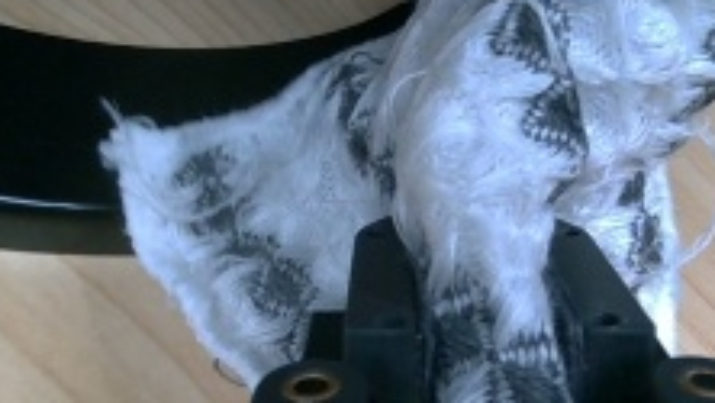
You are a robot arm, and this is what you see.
the spot at pixel column 677, row 182 to the spot at pixel column 178, row 140 depth separation (cm): 6.1
est. distance the cloth at column 533, row 111 to the spot at pixel column 677, row 182 (cm): 11.0
closest to lens, the cloth at column 533, row 111 or the spot at pixel column 56, row 85: cloth at column 533, row 111
closer one (the spot at pixel column 371, row 327, the spot at pixel column 140, row 369): spot at pixel column 371, row 327
Euclidean the spot at pixel column 178, row 140–the spot at pixel column 371, row 327 (cm): 5.6
est. distance the spot at pixel column 507, row 362 to the spot at pixel column 140, row 369 (cm): 6.8
